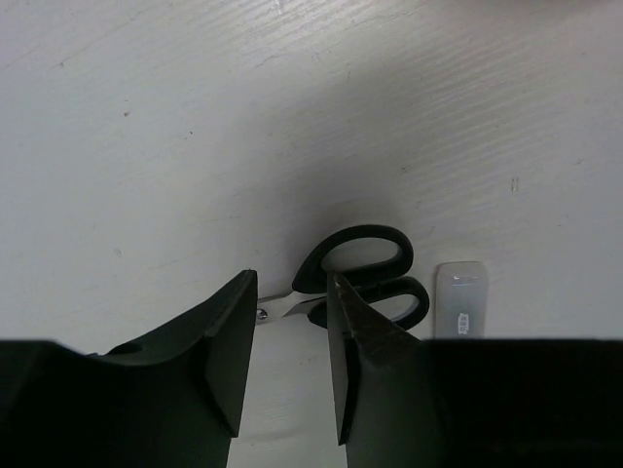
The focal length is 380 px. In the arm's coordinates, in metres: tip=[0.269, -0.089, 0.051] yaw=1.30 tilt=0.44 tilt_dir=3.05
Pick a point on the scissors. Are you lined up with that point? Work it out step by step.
Scissors: pixel (377, 282)
Where the gripper would land: (301, 233)
Offset right in the picture ≈ 0.038 m
Offset up in the picture ≈ -0.022 m
Picture right, in the arm's axes = (cos(yaw), sin(yaw)) = (cos(1.30), sin(1.30)) = (0.267, 0.964)
Picture up, in the arm's axes = (-sin(yaw), cos(yaw)) = (-0.964, 0.267)
Move = offset right × picture right + offset up × picture up = 0.038 × (0.267, 0.964) + (-0.022) × (-0.964, 0.267) = (0.031, 0.031) m
Goal = tip + move = (0.269, -0.089) + (0.031, 0.031) = (0.300, -0.058) m
Distance to move = √(0.031² + 0.031²) = 0.044 m
Lined up (within 0.02 m)? 0.044 ≥ 0.02, so no
